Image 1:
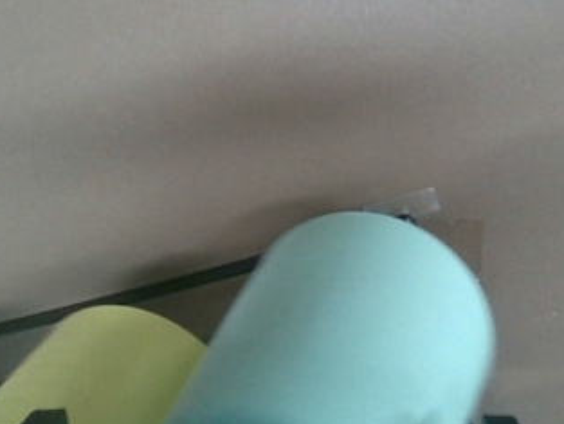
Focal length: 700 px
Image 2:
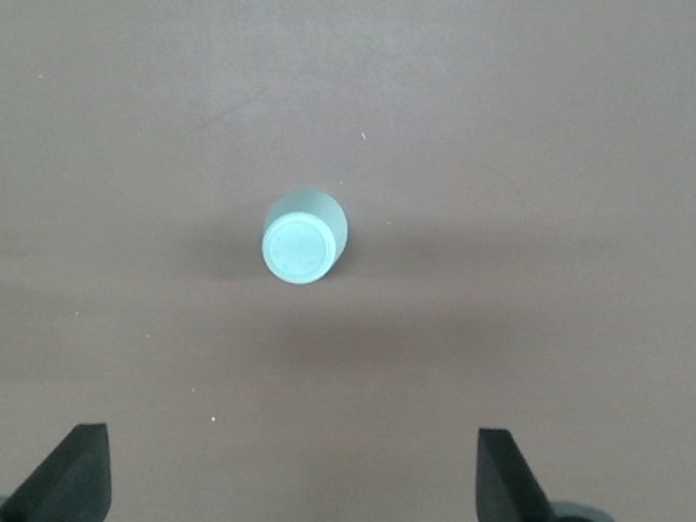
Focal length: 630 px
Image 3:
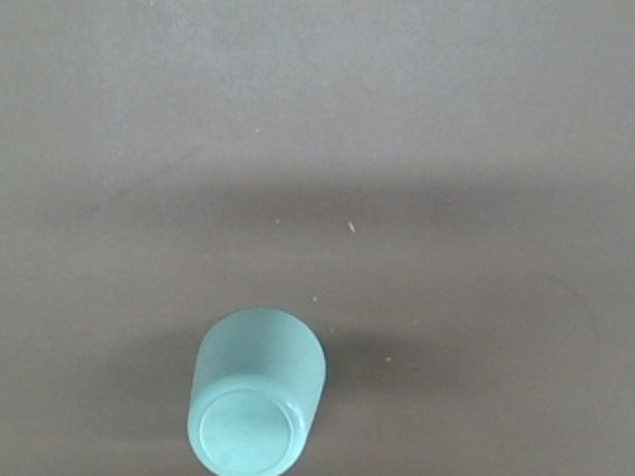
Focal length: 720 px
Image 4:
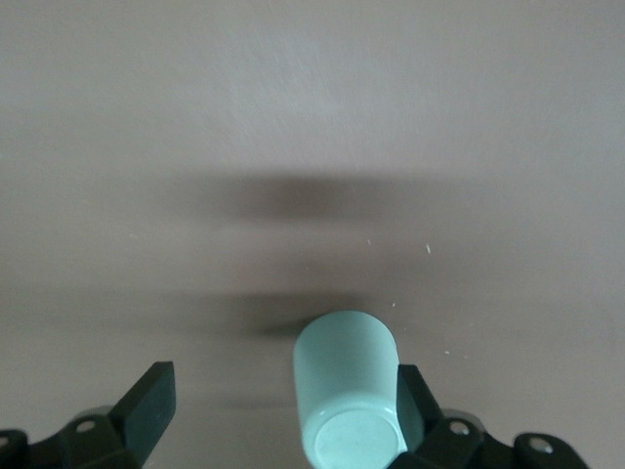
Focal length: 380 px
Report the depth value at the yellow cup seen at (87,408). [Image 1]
The yellow cup seen at (87,408) sits about 17.9 cm away.
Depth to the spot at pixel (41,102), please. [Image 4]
Somewhere near 22.7 cm.
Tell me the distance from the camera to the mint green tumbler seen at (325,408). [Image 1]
It's roughly 14.2 cm from the lens.
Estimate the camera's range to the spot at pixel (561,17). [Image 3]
About 37.6 cm from the camera.
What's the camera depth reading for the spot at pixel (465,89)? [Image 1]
Looks like 26.7 cm.
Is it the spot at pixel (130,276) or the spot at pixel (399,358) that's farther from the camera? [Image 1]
It's the spot at pixel (130,276).
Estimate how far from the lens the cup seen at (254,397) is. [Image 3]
32.9 cm, roughly.
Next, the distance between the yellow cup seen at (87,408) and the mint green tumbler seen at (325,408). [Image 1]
Around 6.8 cm.
